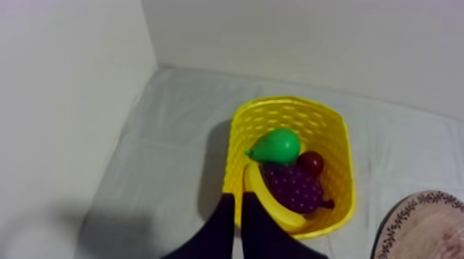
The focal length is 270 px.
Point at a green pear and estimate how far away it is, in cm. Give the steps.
Location: (276, 146)
Opposite edges: (256, 143), (300, 147)
Apparent size = √((300 - 256)² + (147 - 143)²) = 44 px
Real size ≈ 8.3 cm
Depth = focal length · real size / apparent size = 270 · 8.3 / 44 = 50.9 cm
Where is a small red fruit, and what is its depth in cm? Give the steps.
Location: (311, 162)
Opposite edges: (305, 172), (318, 153)
Apparent size = √((318 - 305)² + (172 - 153)²) = 23 px
Real size ≈ 4.1 cm
Depth = focal length · real size / apparent size = 270 · 4.1 / 23 = 48.1 cm
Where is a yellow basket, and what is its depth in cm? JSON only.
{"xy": [290, 104], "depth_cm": 46.5}
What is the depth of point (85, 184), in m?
0.45
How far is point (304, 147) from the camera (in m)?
0.50
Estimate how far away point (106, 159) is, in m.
0.51
